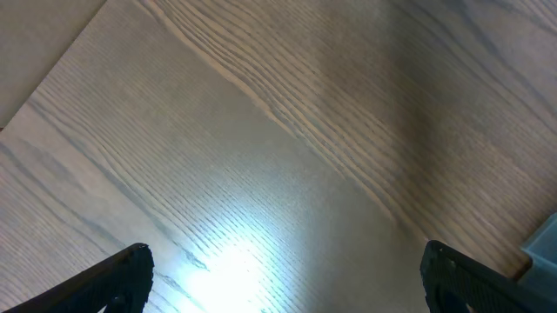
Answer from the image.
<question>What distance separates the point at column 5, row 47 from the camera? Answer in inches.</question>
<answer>14.4 inches</answer>
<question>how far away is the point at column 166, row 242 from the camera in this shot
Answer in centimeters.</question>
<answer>35.2 centimeters</answer>
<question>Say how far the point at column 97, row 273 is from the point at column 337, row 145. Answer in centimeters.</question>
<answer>29.3 centimeters</answer>
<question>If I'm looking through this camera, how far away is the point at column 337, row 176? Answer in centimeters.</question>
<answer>33.9 centimeters</answer>
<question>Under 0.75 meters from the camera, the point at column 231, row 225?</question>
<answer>Yes</answer>
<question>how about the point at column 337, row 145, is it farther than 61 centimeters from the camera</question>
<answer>No</answer>
